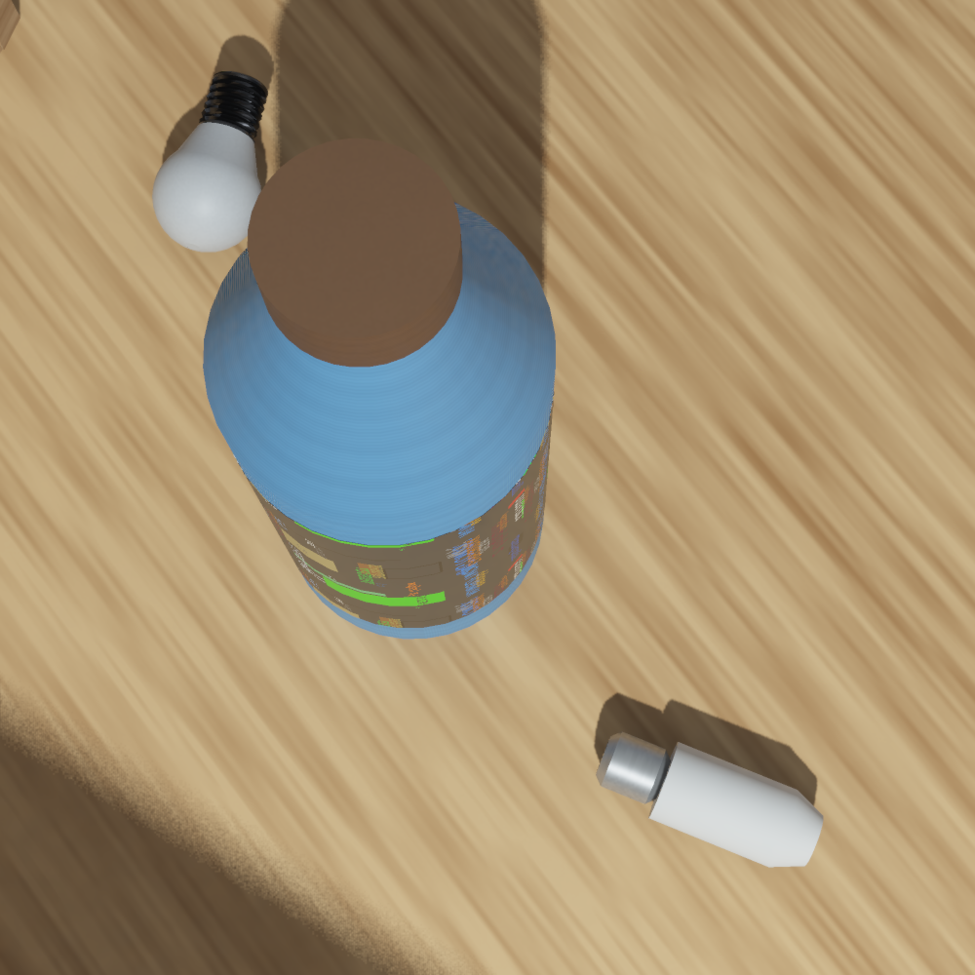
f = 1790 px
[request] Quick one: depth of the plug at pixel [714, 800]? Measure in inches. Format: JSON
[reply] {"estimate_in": 14.9}
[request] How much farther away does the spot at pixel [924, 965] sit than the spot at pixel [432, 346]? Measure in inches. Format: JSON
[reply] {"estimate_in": 4.7}
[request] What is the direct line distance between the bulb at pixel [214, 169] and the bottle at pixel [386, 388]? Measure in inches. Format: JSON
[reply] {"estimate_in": 6.2}
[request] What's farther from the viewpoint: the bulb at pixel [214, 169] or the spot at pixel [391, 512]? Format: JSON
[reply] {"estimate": "bulb at pixel [214, 169]"}
